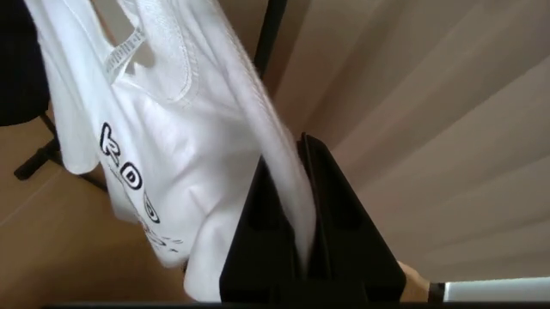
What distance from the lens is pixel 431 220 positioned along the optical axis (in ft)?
2.963

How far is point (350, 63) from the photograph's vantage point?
0.638 metres

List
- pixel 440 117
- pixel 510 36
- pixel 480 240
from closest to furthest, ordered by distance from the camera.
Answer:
1. pixel 510 36
2. pixel 440 117
3. pixel 480 240

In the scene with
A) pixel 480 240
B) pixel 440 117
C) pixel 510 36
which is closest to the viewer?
pixel 510 36

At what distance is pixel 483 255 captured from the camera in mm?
908

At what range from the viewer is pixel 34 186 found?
1.026 meters

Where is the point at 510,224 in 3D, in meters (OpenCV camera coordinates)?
(0.662, 0.193, 0.765)

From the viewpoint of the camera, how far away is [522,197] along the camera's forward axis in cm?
68.8

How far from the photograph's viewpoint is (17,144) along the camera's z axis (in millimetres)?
1075

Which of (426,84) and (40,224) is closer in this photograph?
(426,84)

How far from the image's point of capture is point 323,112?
2.572ft

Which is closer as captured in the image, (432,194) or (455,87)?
(455,87)

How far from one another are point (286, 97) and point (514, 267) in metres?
0.905

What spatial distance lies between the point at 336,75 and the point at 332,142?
24.0cm

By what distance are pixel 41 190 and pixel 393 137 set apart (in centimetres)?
122.7

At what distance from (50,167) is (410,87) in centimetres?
127.7

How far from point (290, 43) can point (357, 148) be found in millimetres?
361

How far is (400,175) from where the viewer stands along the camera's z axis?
826 millimetres

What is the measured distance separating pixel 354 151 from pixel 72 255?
1.027 meters

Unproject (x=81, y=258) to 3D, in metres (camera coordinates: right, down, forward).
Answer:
(-0.671, 0.363, 0.964)

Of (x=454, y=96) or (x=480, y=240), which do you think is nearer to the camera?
(x=454, y=96)

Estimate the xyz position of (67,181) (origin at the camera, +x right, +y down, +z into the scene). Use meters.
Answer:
(-0.796, 0.103, 1.069)

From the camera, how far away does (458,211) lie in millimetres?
821
